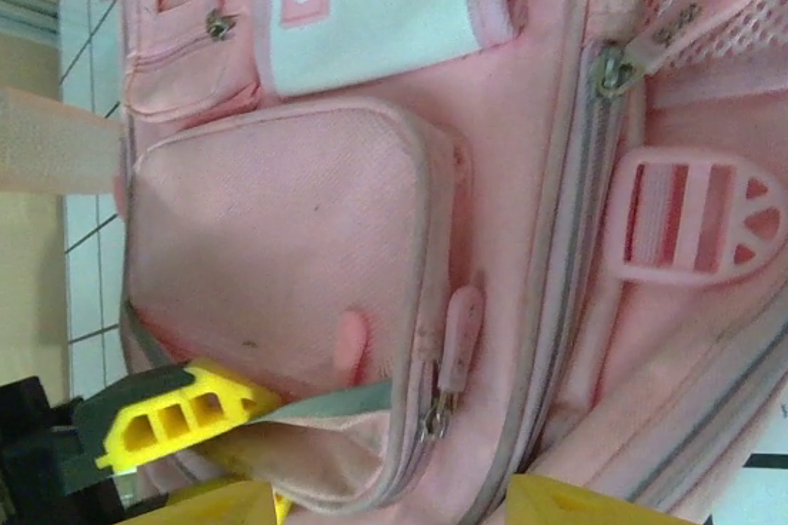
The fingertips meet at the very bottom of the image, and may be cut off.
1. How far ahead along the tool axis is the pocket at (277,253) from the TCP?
Roughly 5 inches.
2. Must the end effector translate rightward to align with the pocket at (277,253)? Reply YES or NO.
NO.
